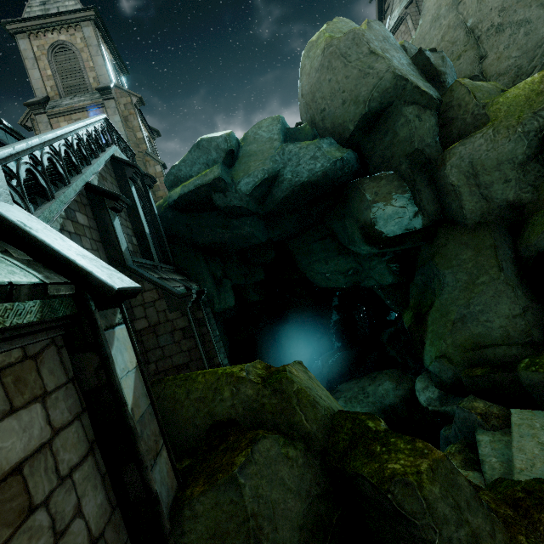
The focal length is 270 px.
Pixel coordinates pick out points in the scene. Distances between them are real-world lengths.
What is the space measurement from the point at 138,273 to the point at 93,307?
17.5 feet

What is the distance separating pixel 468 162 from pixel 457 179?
0.60 meters

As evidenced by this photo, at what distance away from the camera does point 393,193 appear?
10578 mm

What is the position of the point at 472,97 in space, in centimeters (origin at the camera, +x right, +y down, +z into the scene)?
(708, -618, 962)

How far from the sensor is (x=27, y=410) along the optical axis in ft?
6.66

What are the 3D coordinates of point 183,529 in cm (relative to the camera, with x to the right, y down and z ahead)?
(-94, 272, 288)

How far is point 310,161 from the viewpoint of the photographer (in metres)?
11.3

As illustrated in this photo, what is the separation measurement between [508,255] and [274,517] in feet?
33.4

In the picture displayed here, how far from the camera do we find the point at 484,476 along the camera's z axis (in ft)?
20.4

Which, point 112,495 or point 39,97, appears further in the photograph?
point 39,97

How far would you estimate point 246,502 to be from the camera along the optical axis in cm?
305

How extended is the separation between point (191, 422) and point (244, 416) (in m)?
0.78

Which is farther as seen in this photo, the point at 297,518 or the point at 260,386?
the point at 260,386

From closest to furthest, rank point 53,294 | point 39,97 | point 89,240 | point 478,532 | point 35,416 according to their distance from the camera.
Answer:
point 35,416 → point 53,294 → point 478,532 → point 89,240 → point 39,97

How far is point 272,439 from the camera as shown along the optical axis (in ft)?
11.9

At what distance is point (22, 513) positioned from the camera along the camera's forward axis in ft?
5.80

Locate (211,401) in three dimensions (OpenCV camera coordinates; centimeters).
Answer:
(-91, 194, 407)

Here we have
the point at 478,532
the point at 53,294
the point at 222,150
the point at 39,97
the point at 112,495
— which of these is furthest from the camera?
the point at 39,97

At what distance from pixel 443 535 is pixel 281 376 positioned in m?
2.47

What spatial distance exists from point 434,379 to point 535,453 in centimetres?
449

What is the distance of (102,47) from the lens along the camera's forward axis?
18.7 meters

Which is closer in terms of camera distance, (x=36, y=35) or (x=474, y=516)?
(x=474, y=516)

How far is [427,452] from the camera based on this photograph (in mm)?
3336
